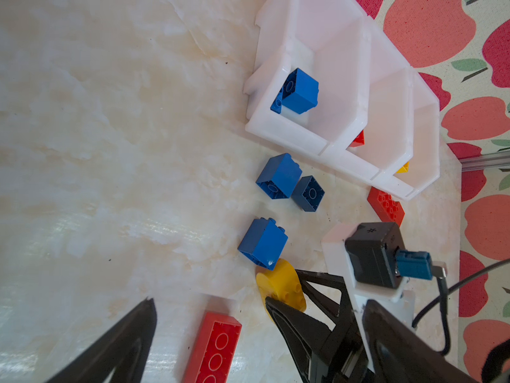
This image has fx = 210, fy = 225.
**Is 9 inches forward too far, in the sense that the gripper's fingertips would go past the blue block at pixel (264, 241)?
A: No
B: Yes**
B

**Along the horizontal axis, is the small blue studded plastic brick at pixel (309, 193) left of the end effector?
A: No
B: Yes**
A

